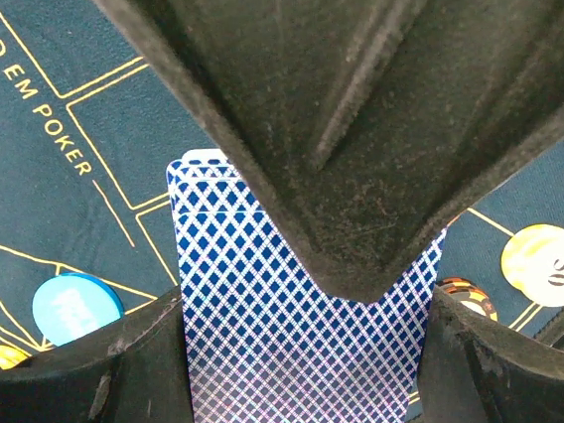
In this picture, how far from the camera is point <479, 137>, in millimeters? ~58 mm
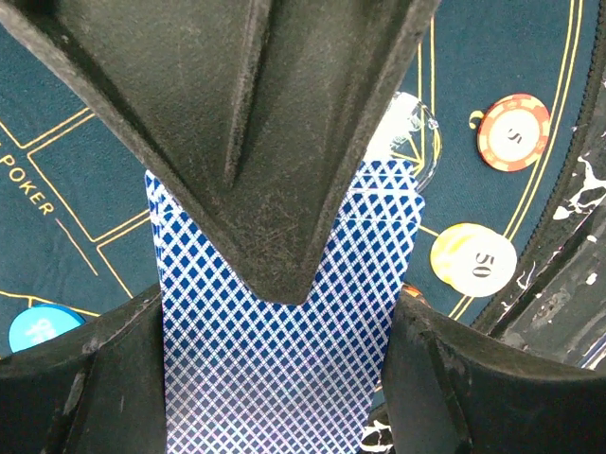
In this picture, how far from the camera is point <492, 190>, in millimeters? ~247 mm
